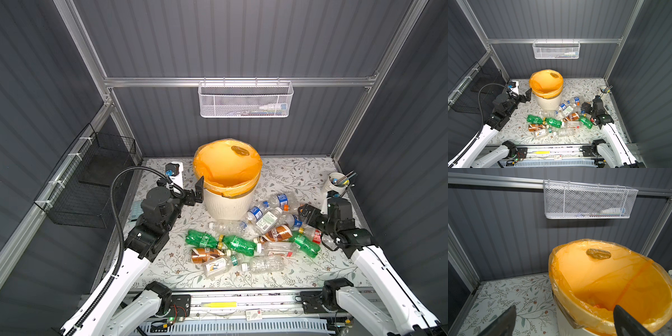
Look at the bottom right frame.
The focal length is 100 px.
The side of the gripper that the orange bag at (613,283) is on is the right.
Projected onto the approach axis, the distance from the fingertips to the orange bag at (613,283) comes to 8.8 inches.
